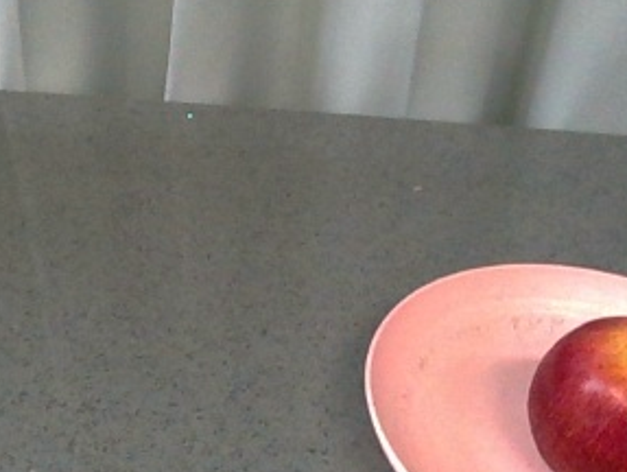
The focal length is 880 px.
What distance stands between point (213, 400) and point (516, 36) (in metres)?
0.431

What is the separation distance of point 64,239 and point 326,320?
0.604ft

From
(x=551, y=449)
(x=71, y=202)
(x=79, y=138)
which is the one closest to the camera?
(x=551, y=449)

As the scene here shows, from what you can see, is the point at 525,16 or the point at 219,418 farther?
the point at 525,16

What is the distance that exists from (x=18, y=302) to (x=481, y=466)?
27.2 cm

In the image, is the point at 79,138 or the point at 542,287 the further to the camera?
the point at 79,138

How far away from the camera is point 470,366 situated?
0.477m

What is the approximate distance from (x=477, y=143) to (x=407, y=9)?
0.403 ft

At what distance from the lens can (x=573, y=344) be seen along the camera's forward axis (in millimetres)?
402

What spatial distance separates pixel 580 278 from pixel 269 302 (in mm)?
177

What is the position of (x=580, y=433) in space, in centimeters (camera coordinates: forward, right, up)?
(38.5, 11.1, -8.3)

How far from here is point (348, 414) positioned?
0.442m

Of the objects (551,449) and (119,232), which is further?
(119,232)

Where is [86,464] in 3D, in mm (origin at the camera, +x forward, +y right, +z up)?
(397, -106, -107)

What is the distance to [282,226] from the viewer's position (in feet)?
1.943

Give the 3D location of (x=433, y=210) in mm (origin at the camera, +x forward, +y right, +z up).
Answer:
(624, 82, 18)

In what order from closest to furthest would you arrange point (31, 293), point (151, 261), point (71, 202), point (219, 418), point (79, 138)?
point (219, 418) → point (31, 293) → point (151, 261) → point (71, 202) → point (79, 138)

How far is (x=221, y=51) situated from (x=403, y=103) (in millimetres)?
156

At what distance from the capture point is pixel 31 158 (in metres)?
0.655

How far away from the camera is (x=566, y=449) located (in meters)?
0.391

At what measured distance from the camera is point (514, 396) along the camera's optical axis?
0.460 m

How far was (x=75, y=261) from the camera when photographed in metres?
0.538

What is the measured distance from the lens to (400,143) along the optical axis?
0.719 m
